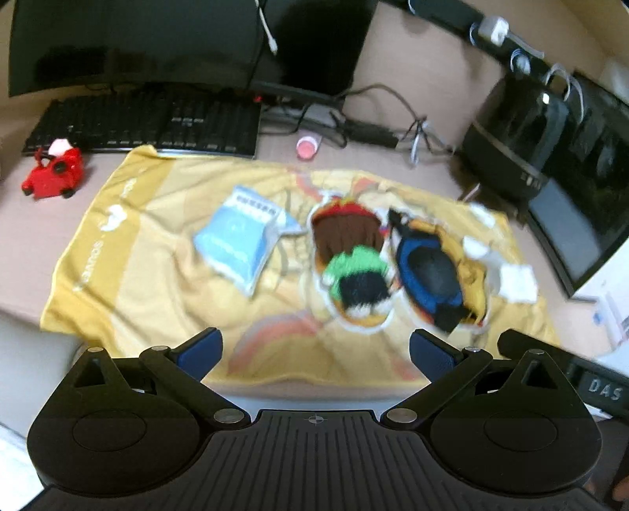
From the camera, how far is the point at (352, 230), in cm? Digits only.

29.5

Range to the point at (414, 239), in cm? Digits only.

37.9

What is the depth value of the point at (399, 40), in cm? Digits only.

45.9

